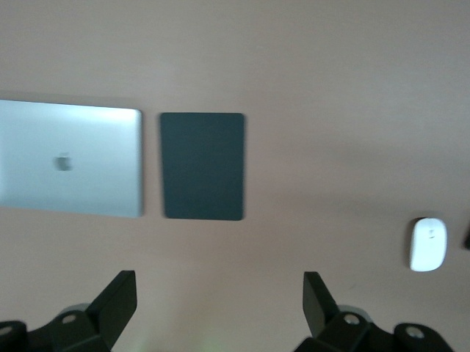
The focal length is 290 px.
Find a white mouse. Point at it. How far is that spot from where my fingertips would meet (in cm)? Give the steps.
Where the fingertips would meet: pixel (219, 286), depth ≈ 16.4 cm
White mouse: pixel (429, 231), depth ≈ 53.6 cm
Forward = object depth - fingertip depth = 53.6 - 16.4 = 37.2 cm
Right of the fingertips ≈ 37.7 cm
Down from the fingertips ≈ 3.7 cm
Total distance = √(forward² + right² + down²) = √(37.2² + 37.7² + 3.7²) = 53.1 cm
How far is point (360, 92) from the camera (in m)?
0.503
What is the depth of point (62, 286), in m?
0.617
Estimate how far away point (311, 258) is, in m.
0.580
